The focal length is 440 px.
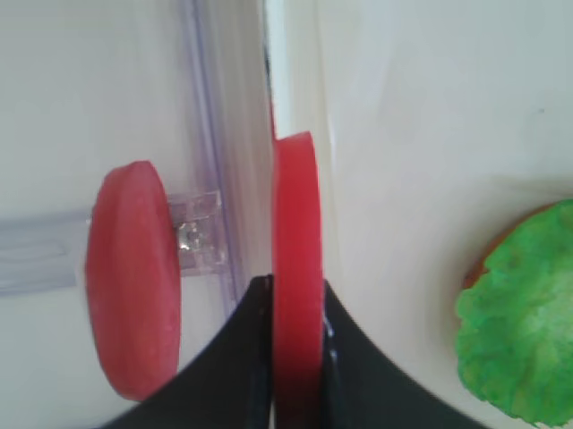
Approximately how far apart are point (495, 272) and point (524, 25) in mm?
105

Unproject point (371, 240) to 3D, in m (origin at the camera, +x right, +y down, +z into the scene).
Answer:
(0.040, 0.022, 0.210)

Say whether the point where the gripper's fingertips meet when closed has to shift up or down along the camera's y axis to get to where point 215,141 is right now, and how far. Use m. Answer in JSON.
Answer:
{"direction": "up", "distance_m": 0.051}

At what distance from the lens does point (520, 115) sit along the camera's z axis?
0.196m

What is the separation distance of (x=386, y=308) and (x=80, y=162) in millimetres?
159

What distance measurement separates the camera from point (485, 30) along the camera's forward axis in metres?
0.182

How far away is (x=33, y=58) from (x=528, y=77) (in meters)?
0.202

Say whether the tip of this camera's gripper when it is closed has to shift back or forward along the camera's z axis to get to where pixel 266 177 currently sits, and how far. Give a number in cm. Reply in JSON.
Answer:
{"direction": "forward", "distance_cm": 7.3}

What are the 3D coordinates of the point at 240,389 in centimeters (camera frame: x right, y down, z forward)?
(-0.7, 3.0, 6.7)

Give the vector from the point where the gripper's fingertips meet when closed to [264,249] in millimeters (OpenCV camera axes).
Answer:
(-12, -2, 83)

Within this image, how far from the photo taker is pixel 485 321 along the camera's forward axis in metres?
0.206

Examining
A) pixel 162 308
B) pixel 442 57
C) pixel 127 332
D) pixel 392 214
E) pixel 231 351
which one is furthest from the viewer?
pixel 392 214

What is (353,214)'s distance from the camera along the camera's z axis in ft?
0.672

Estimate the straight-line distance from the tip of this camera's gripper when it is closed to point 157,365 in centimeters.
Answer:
4.8

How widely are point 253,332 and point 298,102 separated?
0.391ft

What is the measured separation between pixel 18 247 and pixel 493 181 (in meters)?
0.215

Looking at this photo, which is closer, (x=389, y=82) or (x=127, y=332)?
(x=127, y=332)

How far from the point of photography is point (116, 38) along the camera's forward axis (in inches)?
6.71

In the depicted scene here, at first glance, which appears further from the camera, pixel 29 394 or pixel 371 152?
pixel 29 394

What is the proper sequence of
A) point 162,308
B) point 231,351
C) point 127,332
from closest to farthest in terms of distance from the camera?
point 231,351, point 127,332, point 162,308

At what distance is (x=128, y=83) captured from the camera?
176 millimetres

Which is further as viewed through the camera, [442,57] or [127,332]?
[442,57]

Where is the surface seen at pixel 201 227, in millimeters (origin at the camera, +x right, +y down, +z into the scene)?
(-38, 15, 197)

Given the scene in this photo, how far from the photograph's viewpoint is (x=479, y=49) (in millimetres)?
184

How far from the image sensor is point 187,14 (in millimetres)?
170

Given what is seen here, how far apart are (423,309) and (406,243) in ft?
0.129

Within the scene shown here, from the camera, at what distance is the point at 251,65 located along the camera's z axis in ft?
0.584
